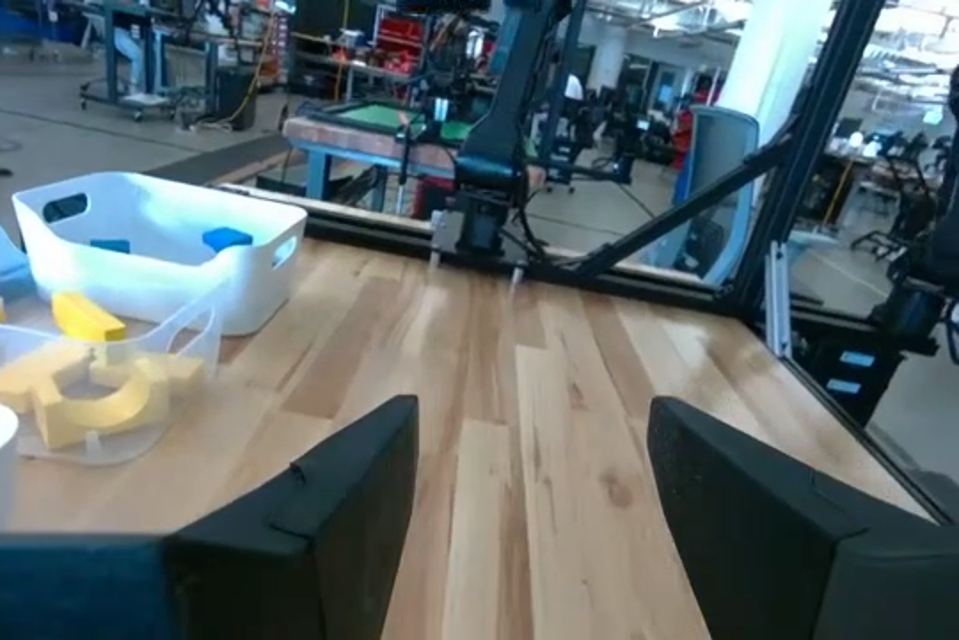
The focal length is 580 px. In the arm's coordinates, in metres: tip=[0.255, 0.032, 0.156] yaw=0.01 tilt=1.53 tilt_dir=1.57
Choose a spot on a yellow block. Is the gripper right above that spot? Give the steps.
Yellow block: pixel (87, 322)
Spot straight below the gripper: below the image
Error right in the image ≈ -0.254 m
Error up in the image ≈ 0.249 m
Image right, in the arm's axes = (cos(yaw), sin(yaw)) = (cos(0.01), sin(0.01)) = (1.000, 0.010)
Image up, in the arm's axes = (-sin(yaw), cos(yaw)) = (-0.010, 1.000)
Move = error right * image right + error up * image up = -0.254 * (1.000, 0.010) + 0.249 * (-0.010, 1.000) = (-0.256, 0.246) m
Goal = tip + move = (0.255, 0.032) + (-0.256, 0.246) = (-0.001, 0.278) m
Length of the move = sqrt((-0.256)^2 + 0.246^2) = 0.355 m
Lined up (within 0.02 m)? 0.355 >= 0.02, so no
